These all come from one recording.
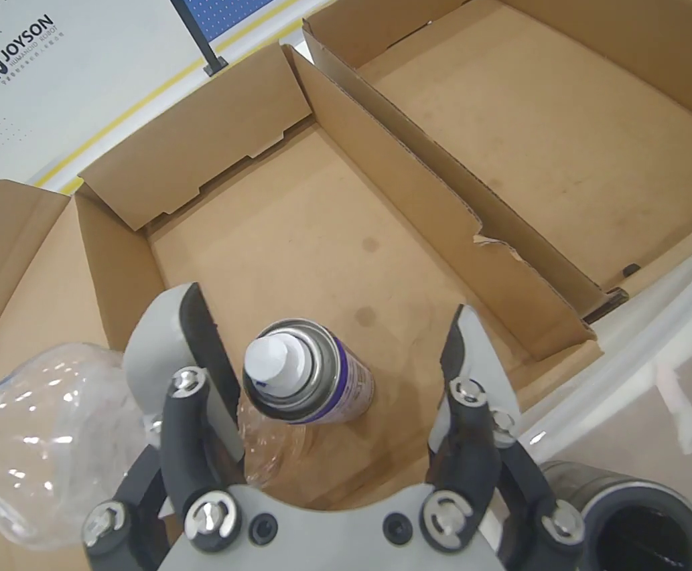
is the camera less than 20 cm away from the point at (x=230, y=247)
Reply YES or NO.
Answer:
NO
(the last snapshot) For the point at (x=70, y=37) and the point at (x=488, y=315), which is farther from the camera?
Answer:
Probably the point at (x=70, y=37).
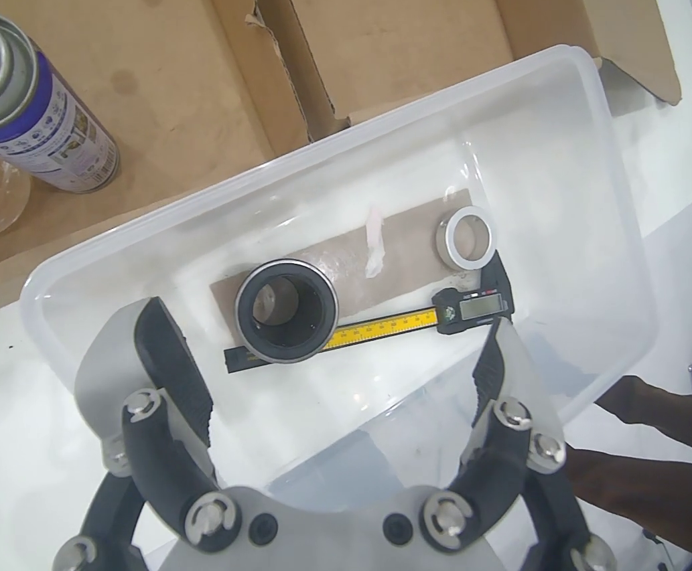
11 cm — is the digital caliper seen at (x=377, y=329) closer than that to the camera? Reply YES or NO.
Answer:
NO
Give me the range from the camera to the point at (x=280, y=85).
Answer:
16.6 cm, roughly.
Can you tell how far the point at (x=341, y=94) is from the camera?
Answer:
23.1 cm, roughly.
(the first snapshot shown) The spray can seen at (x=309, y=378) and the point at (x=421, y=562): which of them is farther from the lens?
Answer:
The spray can seen at (x=309, y=378) is further.
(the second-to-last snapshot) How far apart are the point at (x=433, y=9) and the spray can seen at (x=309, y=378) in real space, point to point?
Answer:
approx 38.6 cm
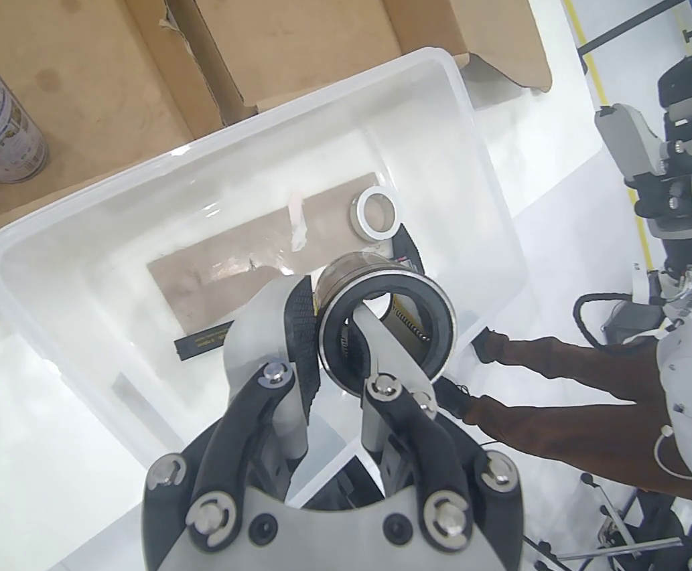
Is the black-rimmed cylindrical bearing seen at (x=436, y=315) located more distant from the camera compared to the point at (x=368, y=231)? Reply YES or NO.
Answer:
NO
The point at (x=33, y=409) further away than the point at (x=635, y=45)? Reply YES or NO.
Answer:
NO
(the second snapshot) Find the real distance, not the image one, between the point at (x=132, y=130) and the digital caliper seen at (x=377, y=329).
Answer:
roughly 20.5 cm
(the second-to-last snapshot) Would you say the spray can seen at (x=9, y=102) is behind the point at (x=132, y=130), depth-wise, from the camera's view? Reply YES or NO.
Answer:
NO
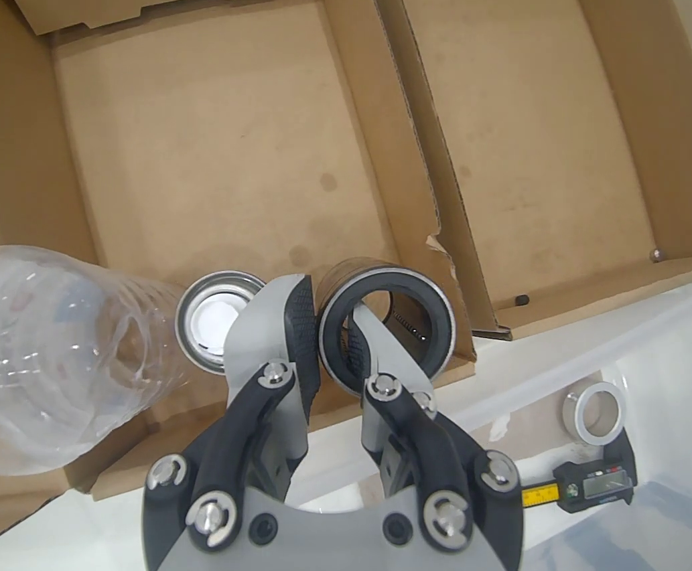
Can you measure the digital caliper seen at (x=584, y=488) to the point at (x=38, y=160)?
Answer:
Roughly 43.8 cm.
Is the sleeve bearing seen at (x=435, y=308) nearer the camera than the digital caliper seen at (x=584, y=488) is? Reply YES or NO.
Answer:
YES
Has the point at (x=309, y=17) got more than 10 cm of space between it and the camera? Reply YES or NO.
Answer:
YES
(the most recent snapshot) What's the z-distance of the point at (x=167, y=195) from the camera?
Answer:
21.8 cm.
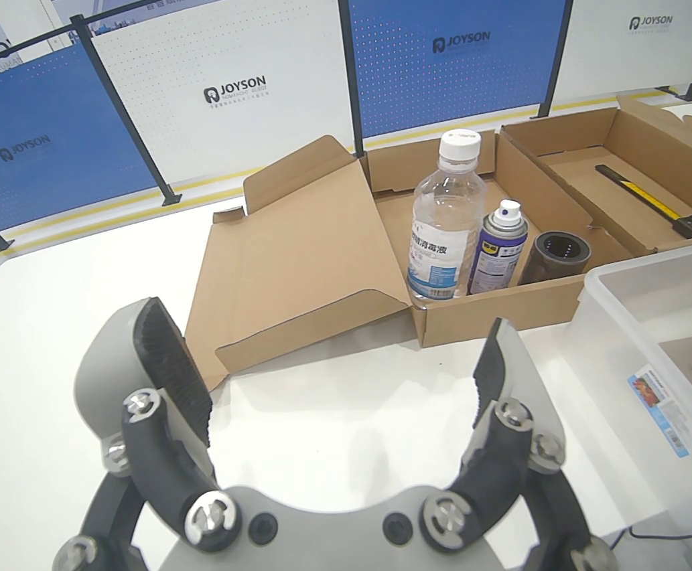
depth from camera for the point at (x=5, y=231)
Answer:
Maybe 238.7 cm.
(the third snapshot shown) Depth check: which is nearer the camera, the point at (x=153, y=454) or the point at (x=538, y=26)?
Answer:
It looks like the point at (x=153, y=454) is nearer.
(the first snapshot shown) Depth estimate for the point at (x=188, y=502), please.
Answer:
6.2 cm or so.
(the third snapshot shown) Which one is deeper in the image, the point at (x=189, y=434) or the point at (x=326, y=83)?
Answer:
I'd go with the point at (x=326, y=83).
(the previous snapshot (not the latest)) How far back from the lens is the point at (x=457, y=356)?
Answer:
That's 18.6 cm.
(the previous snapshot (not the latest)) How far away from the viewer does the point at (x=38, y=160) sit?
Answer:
Its depth is about 17.9 cm.
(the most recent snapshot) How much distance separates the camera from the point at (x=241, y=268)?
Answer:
Estimated at 44.6 cm.
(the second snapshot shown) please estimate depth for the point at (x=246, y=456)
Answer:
Estimated at 22.0 cm.
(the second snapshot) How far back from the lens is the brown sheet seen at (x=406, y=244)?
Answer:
The depth is 25.3 cm.
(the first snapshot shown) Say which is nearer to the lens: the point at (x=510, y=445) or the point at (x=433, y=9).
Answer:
Should be the point at (x=510, y=445).
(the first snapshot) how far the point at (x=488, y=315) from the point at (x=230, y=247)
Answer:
approx 21.3 cm
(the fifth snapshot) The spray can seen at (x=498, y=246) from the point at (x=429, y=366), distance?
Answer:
That's roughly 13.4 cm.
